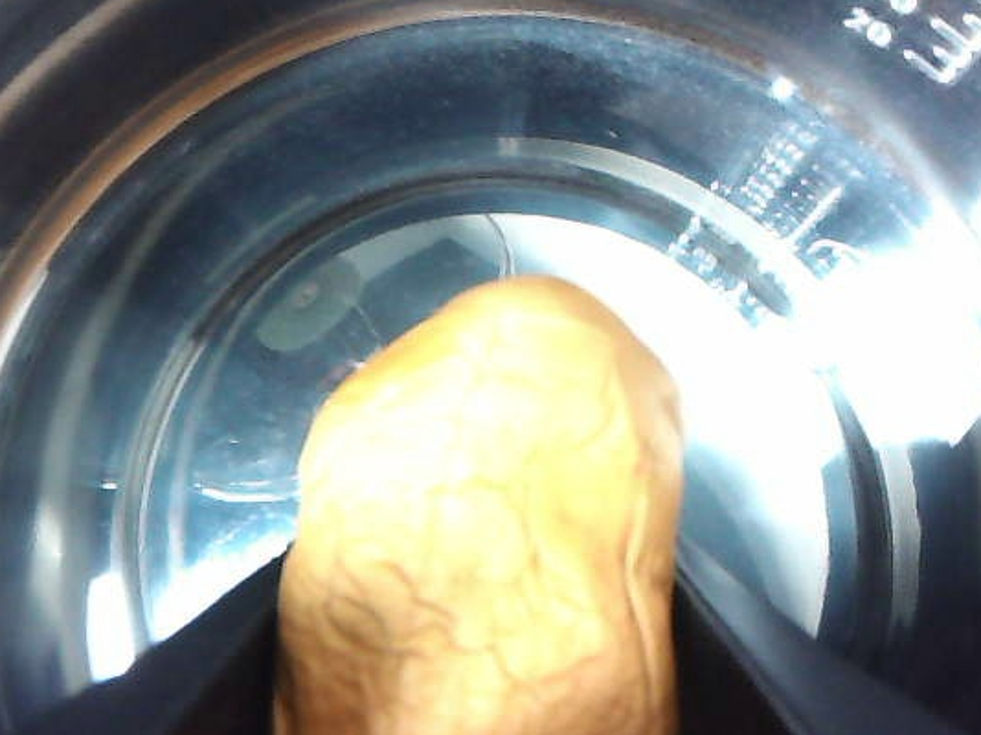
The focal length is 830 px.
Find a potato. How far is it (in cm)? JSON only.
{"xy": [482, 544], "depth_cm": 8.5}
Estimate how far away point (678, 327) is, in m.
0.16
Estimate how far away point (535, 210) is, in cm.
16.4
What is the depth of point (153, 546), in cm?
16.0
